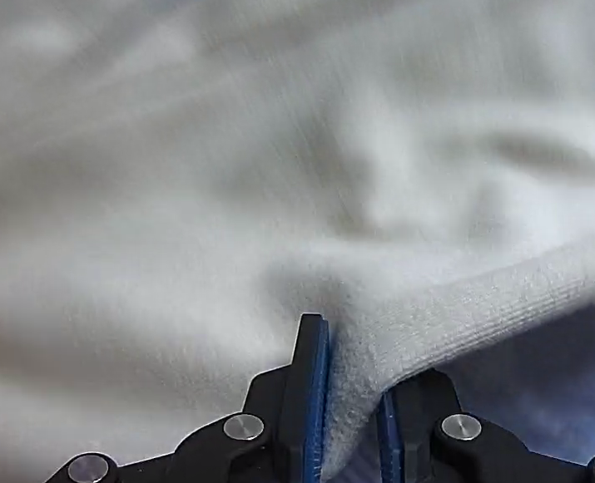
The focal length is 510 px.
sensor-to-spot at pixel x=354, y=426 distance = 3.9 inches.
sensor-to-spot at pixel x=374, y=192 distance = 6.1 inches.
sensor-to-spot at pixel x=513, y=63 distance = 6.0 inches.
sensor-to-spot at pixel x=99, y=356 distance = 6.5 inches.
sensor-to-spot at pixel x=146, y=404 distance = 6.3 inches.
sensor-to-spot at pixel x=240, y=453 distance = 3.0 inches.
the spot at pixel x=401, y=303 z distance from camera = 4.3 inches.
